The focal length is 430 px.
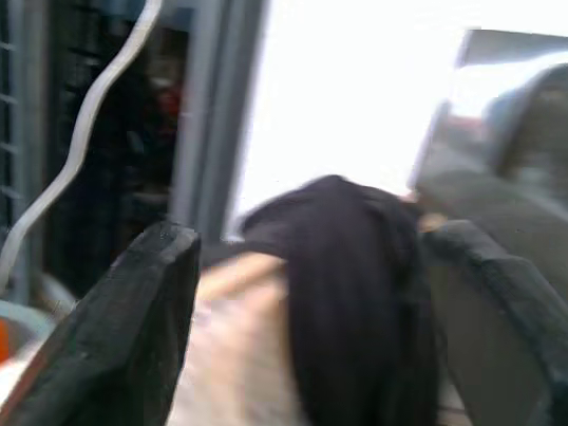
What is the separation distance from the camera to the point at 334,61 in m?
0.584

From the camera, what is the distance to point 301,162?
648 mm

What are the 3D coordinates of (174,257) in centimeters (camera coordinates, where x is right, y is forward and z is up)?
(-2.0, 7.7, -0.8)

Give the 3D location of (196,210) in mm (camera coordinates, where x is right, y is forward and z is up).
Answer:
(-147, 728, 4)

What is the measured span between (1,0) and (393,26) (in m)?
1.076

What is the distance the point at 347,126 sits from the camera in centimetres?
58.9

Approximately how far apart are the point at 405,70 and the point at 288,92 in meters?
0.184

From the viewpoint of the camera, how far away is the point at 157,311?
6.7 cm

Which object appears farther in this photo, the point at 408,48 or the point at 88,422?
the point at 408,48

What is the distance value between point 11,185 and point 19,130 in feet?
0.665

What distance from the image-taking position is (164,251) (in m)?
0.078

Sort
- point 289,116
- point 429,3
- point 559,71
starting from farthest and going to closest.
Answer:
point 289,116
point 429,3
point 559,71

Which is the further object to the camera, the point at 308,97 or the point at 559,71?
the point at 308,97

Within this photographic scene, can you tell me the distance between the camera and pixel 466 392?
80mm

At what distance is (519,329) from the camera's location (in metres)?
0.064

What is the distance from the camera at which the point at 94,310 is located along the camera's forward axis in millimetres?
64

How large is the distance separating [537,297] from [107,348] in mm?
65

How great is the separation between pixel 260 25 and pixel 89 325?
653 mm

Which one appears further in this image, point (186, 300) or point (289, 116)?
point (289, 116)

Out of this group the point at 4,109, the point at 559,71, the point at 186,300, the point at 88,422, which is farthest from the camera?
the point at 4,109

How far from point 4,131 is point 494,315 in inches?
56.08

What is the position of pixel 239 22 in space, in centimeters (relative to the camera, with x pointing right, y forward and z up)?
(-6.5, 62.2, 27.7)

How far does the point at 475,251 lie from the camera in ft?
0.265
